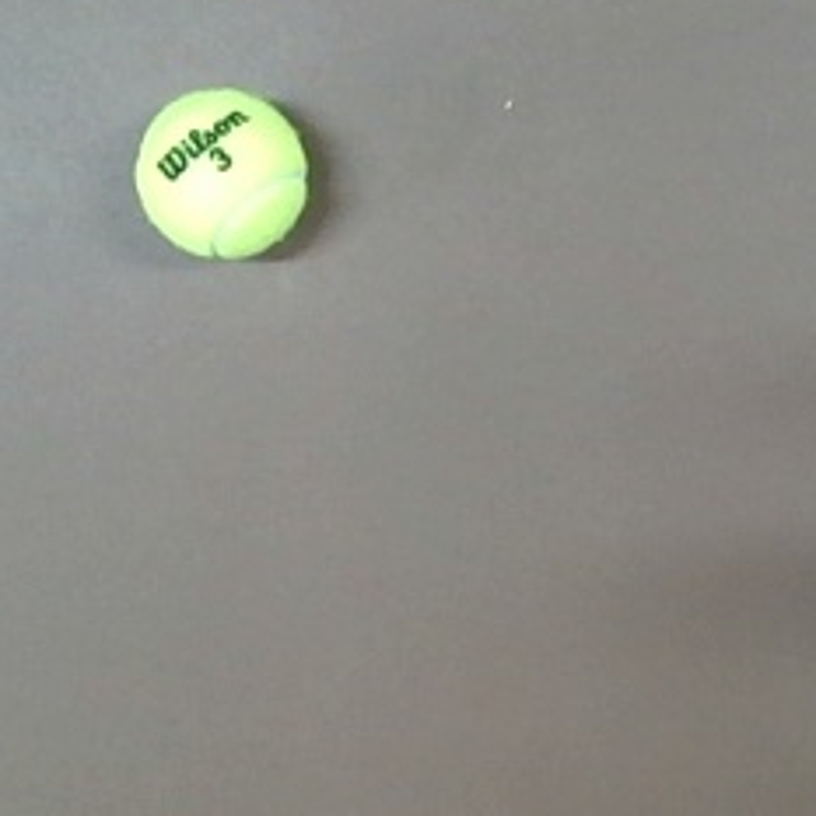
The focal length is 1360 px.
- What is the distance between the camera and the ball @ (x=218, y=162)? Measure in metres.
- From the viewpoint of this photo, the ball @ (x=218, y=162) is 0.534m away.
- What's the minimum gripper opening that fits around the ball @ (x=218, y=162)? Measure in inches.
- To grasp the ball @ (x=218, y=162), the gripper must open about 2.6in.
